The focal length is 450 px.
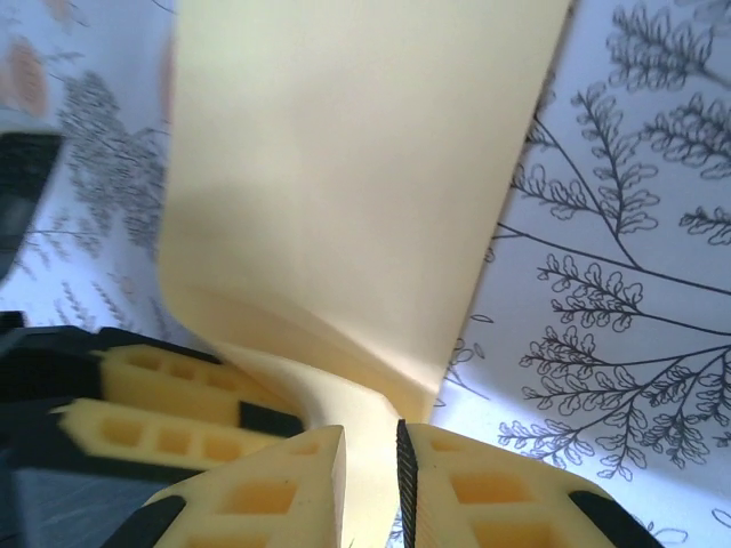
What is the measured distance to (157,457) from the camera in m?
0.10

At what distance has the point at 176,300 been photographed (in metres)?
0.15

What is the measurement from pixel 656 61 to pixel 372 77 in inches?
2.08

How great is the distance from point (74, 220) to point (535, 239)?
0.614ft

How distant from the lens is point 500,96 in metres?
0.08

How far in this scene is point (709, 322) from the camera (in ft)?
0.25

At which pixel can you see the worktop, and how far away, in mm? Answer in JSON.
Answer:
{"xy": [640, 228], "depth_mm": 78}

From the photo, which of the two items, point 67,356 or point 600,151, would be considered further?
point 67,356

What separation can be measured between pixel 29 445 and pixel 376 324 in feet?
0.25

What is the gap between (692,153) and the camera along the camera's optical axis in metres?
0.07

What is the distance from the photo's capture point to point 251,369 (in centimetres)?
14.4

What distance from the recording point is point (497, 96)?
84mm

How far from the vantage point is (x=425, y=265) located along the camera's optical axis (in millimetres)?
103

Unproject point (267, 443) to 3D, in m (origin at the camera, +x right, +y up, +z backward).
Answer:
(-0.027, -0.045, -0.117)

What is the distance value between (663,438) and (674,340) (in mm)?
21

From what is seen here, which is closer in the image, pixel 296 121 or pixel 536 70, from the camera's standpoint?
pixel 536 70

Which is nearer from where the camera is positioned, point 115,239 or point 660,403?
point 660,403

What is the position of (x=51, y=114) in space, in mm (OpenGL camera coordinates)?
(-124, 62, -173)
